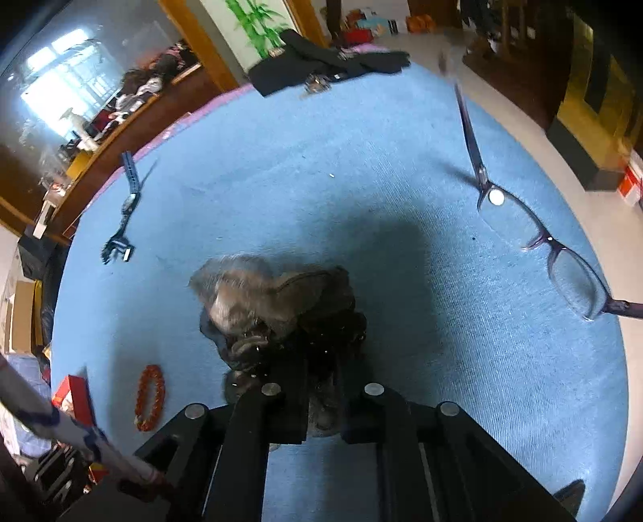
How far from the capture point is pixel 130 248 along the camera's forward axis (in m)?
0.264

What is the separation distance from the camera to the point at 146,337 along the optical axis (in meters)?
0.205

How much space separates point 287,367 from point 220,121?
1.365 ft

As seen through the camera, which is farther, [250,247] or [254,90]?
[254,90]

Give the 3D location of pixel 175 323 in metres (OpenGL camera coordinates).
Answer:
(-0.131, -0.043, -0.198)

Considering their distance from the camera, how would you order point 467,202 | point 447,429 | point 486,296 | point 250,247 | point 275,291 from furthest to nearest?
point 250,247 > point 467,202 > point 486,296 > point 275,291 > point 447,429

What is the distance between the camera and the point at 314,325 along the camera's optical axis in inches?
4.28

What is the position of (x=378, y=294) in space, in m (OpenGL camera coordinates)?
(0.040, -0.011, -0.155)

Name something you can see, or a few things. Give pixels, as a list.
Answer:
- black garment (313, 64)
- bracelet (150, 395)

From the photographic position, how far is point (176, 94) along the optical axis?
43.7 cm

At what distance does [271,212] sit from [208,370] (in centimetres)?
14.3

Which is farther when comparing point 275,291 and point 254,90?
point 254,90

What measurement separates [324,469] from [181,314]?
174 millimetres

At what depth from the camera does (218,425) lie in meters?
0.066

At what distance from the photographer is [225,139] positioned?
29.7cm

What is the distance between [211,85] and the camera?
0.459m

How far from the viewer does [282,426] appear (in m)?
0.066

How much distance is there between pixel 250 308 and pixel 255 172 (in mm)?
188
